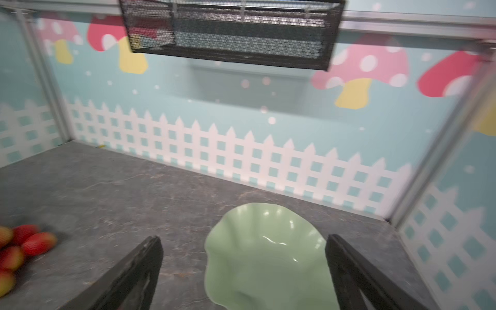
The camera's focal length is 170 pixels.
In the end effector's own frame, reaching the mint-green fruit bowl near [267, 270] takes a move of 5 cm right, 26 cm down and 13 cm forward.
